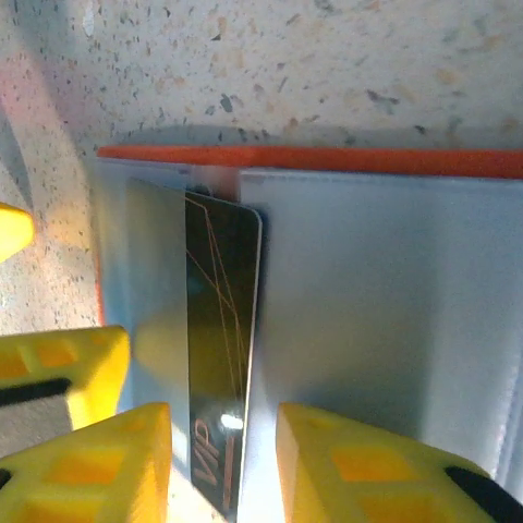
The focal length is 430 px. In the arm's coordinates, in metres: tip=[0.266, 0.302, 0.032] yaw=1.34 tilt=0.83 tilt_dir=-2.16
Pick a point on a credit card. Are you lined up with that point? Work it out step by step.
Credit card: at (218, 315)
Spot straight below the gripper: (271, 398)
Offset right in the picture ~ -0.017 m
Offset up in the picture ~ 0.016 m
Picture right, in the arm's axes = (cos(yaw), sin(yaw)) = (cos(1.34), sin(1.34)) = (0.229, 0.973)
Picture up, in the arm's axes = (-sin(yaw), cos(yaw)) = (-0.973, 0.229)
Move = offset right * picture right + offset up * picture up = -0.017 * (0.229, 0.973) + 0.016 * (-0.973, 0.229) = (-0.019, -0.013) m
Goal = tip + move = (0.266, 0.302) + (-0.019, -0.013) = (0.247, 0.289) m
Length of the move = sqrt((-0.019)**2 + (-0.013)**2) = 0.023 m
Lined up (within 0.02 m)? 0.023 >= 0.02, so no
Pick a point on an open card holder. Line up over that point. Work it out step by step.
Open card holder: at (390, 327)
Spot straight below the gripper: (271, 398)
Offset right in the picture ~ 0.028 m
Offset up in the picture ~ 0.025 m
Picture right, in the arm's axes = (cos(yaw), sin(yaw)) = (cos(1.34), sin(1.34)) = (0.229, 0.973)
Picture up, in the arm's axes = (-sin(yaw), cos(yaw)) = (-0.973, 0.229)
Move = offset right * picture right + offset up * picture up = 0.028 * (0.229, 0.973) + 0.025 * (-0.973, 0.229) = (-0.018, 0.033) m
Goal = tip + move = (0.266, 0.302) + (-0.018, 0.033) = (0.248, 0.335) m
Length of the move = sqrt((-0.018)**2 + 0.033**2) = 0.038 m
Lined up before the move (within 0.02 m)? 0.038 >= 0.02, so no
